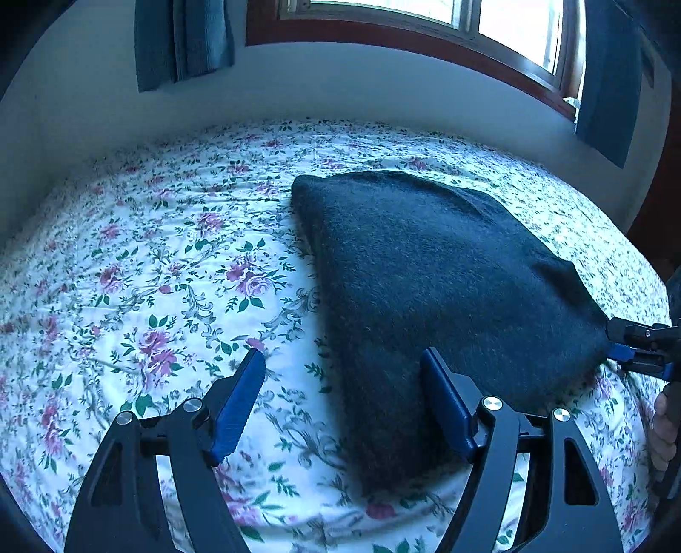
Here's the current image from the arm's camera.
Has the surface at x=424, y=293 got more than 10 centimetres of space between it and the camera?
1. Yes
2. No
1. Yes
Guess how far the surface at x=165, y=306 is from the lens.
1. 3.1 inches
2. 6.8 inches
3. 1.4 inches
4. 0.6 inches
2. 6.8 inches
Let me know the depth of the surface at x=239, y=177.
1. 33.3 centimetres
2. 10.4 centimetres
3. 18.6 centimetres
1. 33.3 centimetres
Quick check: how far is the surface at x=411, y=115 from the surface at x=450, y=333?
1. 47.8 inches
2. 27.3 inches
2. 27.3 inches
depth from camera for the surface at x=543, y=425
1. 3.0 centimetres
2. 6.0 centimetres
2. 6.0 centimetres
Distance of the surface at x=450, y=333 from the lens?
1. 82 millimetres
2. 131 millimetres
2. 131 millimetres
